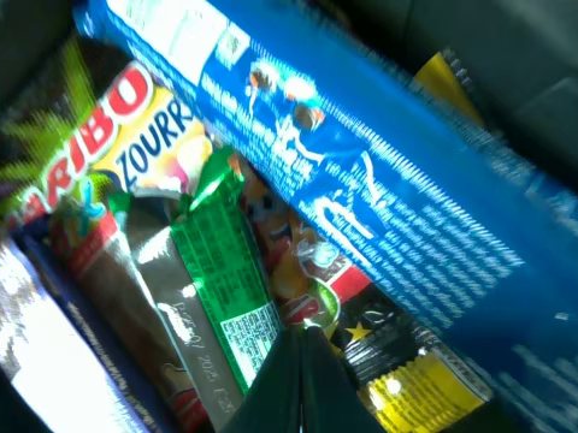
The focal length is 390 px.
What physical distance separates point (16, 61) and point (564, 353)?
160 mm

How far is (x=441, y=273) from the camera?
3.26 inches

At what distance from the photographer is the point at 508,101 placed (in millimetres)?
102

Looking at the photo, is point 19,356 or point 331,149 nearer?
point 331,149

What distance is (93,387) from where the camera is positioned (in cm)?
11.9

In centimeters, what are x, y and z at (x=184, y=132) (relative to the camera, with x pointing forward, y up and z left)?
(12.0, 2.6, 3.2)

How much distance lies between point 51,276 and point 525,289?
0.129m

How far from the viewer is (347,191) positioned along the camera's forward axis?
0.279ft

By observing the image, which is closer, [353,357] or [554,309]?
[554,309]

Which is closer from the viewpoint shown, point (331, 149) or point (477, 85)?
point (331, 149)

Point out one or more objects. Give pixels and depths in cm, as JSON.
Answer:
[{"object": "green packet", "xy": [219, 277], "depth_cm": 11.0}, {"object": "Haribo bag", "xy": [130, 108], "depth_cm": 13.0}, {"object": "long blue packet", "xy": [396, 229], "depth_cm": 8.3}]

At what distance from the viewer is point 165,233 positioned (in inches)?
4.40

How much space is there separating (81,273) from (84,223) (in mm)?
16

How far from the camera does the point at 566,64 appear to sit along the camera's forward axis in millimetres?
79

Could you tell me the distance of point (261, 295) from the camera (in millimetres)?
109

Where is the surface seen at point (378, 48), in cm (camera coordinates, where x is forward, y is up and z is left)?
(13.1, 5.7, -3.0)

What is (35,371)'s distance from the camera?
0.402 feet

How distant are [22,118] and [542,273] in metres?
0.158
